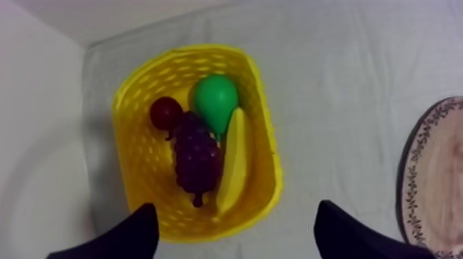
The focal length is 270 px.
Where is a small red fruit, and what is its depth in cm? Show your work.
Pixel: (166, 111)
Edges: (153, 125), (177, 102)
Span in pixels = √((177 − 153)² + (125 − 102)²) = 33 px
Physical span ≈ 4.8 cm
Depth = focal length × physical span / span in pixels = 270 × 4.8 / 33 = 39.3 cm
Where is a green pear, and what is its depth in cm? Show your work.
Pixel: (215, 100)
Edges: (193, 94), (232, 113)
Span in pixels = √((232 − 193)² + (113 − 94)²) = 43 px
Physical span ≈ 6.0 cm
Depth = focal length × physical span / span in pixels = 270 × 6.0 / 43 = 37.7 cm
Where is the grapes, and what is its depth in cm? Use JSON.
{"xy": [196, 158], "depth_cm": 33.6}
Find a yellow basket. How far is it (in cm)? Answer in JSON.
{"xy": [138, 103], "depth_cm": 35.0}
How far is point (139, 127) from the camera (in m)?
0.358
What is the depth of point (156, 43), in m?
0.451
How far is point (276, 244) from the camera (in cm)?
39.1
